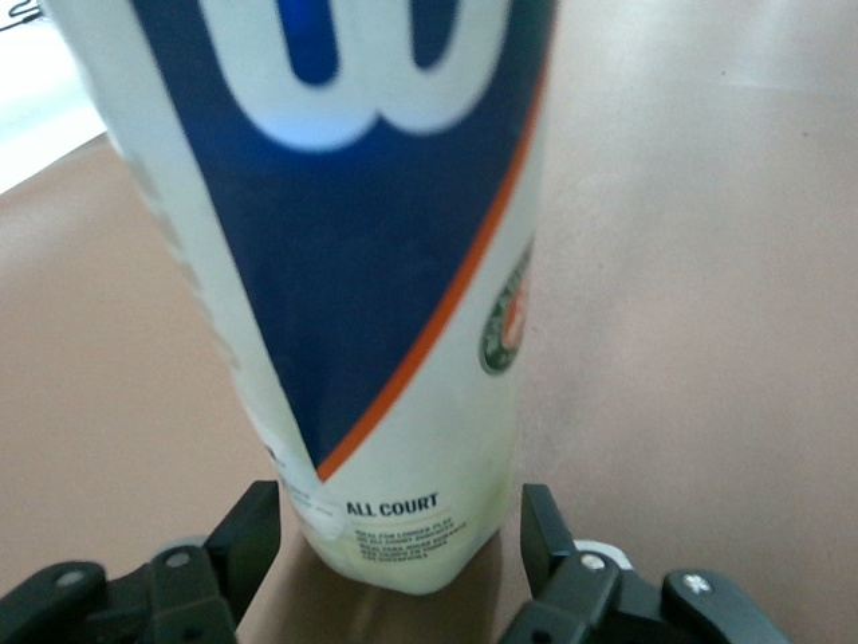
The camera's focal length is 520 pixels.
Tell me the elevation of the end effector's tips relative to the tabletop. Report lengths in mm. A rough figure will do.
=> 25
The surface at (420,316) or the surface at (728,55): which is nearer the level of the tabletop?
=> surface at (728,55)
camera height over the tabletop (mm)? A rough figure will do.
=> 186
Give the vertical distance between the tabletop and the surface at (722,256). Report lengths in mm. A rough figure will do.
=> 0
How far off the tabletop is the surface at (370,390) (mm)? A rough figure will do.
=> 108
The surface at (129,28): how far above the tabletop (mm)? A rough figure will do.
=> 169
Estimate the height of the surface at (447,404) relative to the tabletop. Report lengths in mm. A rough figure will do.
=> 98
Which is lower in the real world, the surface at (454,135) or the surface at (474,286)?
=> surface at (474,286)
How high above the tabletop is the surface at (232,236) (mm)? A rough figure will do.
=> 141
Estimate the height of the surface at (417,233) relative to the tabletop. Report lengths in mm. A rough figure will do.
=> 139
